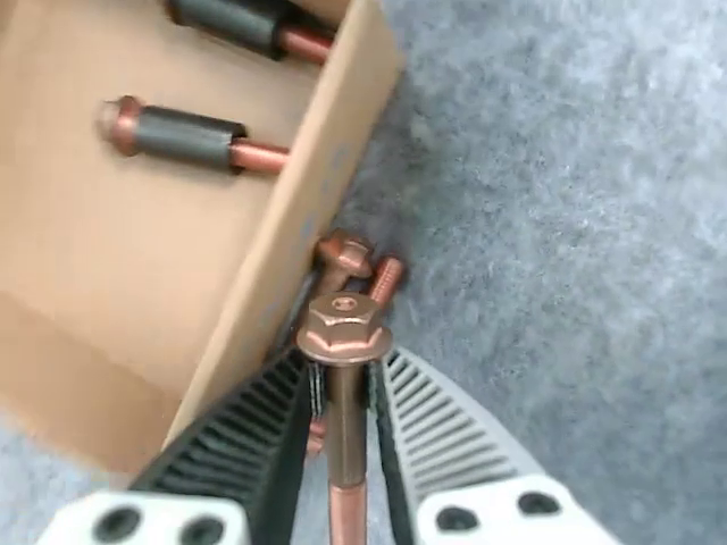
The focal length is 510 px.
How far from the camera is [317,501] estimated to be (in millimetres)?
193

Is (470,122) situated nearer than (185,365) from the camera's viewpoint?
Yes

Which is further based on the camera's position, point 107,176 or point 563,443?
point 107,176

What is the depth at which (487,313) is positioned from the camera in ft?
0.56

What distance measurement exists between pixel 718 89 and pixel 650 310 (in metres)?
0.07

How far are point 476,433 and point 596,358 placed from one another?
0.09m

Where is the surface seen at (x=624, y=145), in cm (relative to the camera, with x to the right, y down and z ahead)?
(7.9, -3.8, 15.6)

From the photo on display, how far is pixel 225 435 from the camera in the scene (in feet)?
0.31

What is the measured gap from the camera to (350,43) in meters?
0.12

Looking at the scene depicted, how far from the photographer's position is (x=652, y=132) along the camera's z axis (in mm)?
153

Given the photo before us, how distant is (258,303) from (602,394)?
113 mm

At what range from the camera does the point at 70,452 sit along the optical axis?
0.510 feet

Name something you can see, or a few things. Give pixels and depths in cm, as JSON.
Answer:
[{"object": "copper bolt", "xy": [343, 332], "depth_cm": 12.1}, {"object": "cardboard box", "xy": [324, 193], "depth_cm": 15.2}]

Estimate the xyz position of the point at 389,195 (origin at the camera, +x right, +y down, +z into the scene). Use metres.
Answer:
(0.009, -0.025, 0.173)

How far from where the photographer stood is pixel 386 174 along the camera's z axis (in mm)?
172

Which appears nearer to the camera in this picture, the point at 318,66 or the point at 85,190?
the point at 318,66

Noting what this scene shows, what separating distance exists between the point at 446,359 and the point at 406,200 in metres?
0.06

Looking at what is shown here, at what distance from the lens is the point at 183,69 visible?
18.1cm
